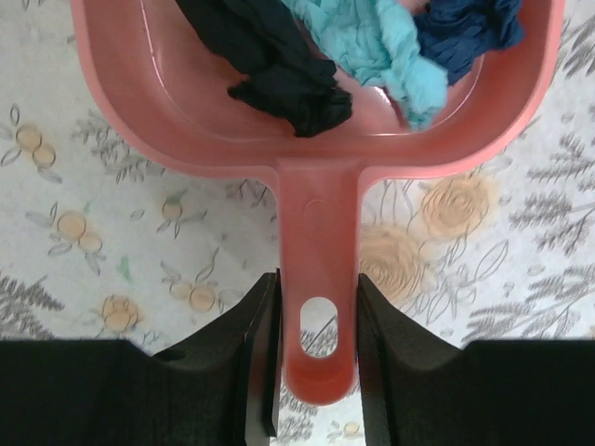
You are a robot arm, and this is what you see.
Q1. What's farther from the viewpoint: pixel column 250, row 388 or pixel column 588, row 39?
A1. Pixel column 588, row 39.

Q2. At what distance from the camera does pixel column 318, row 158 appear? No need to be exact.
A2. 5 inches.

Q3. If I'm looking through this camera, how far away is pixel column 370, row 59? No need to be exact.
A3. 5 inches.

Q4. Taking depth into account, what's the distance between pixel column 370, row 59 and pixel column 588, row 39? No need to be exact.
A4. 3 inches.

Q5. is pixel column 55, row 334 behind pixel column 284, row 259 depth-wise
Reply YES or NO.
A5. YES.

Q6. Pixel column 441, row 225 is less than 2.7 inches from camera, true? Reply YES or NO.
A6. NO.

